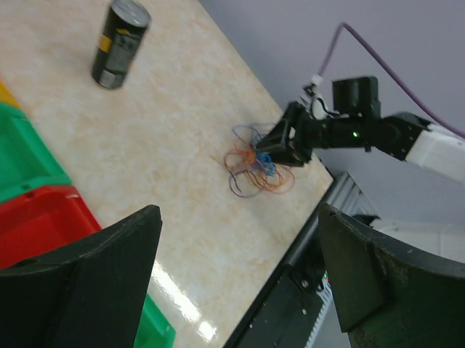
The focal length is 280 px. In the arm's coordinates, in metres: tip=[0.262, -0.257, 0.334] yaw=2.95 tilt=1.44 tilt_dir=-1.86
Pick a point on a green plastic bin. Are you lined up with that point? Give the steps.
Green plastic bin: at (30, 167)
Where the gripper would land if lowered straight down: (109, 289)
Offset right in the image ≈ -0.134 m
Offset up in the image ≈ 0.132 m
Image right, in the arm's axes = (cos(yaw), sin(yaw)) = (cos(2.95), sin(2.95)) = (-0.982, 0.190)
Image up, in the arm's axes = (-sin(yaw), cos(yaw)) = (-0.190, -0.982)
Move = offset right × image right + offset up × image up = -0.134 × (-0.982, 0.190) + 0.132 × (-0.190, -0.982) = (0.107, -0.155) m
Target = tip + move = (0.262, -0.257) + (0.107, -0.155) = (0.369, -0.412) m
Distance to move = √(0.107² + (-0.155)²) = 0.188 m
Lined up (within 0.02 m)? 0.188 ≥ 0.02, so no
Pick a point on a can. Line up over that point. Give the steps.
Can: at (128, 19)
Where the gripper would land if lowered straight down: (109, 289)
Offset right in the image ≈ -0.081 m, after correcting for the viewing angle (in raw pixels, the point is right of the landing spot)
Offset up in the image ≈ 0.317 m
Image right, in the arm's axes = (cos(yaw), sin(yaw)) = (cos(2.95), sin(2.95)) = (-0.982, 0.190)
Image up, in the arm's axes = (-sin(yaw), cos(yaw)) = (-0.190, -0.982)
Move = offset right × image right + offset up × image up = -0.081 × (-0.982, 0.190) + 0.317 × (-0.190, -0.982) = (0.019, -0.327) m
Target = tip + move = (0.262, -0.257) + (0.019, -0.327) = (0.281, -0.584) m
Distance to move = √(0.019² + (-0.327)²) = 0.328 m
Already lined up (within 0.02 m)? 0.328 ≥ 0.02, so no
